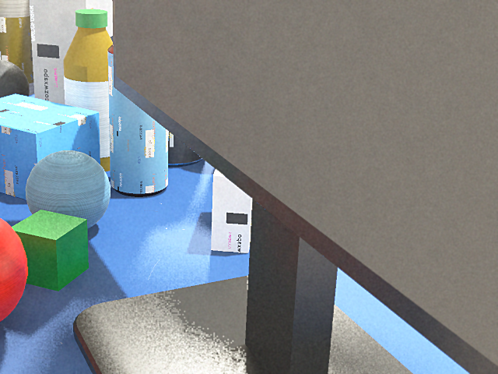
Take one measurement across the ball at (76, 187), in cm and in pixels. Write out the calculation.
Physical span ~ 6.5 cm
Endpoints: (29, 175), (110, 197)
Span in pixels = sqrt((110 - 29)**2 + (197 - 175)**2) = 84 px
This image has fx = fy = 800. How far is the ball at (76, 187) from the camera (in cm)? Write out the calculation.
Depth = focal length * physical span / span in pixels = 800 * 6.5 / 84 = 61.9 cm
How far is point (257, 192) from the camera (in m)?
0.422
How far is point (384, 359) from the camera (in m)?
0.477
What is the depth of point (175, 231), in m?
0.659
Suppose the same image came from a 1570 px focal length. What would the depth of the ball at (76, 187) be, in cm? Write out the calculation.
Depth = focal length * physical span / span in pixels = 1570 * 6.5 / 84 = 121.5 cm
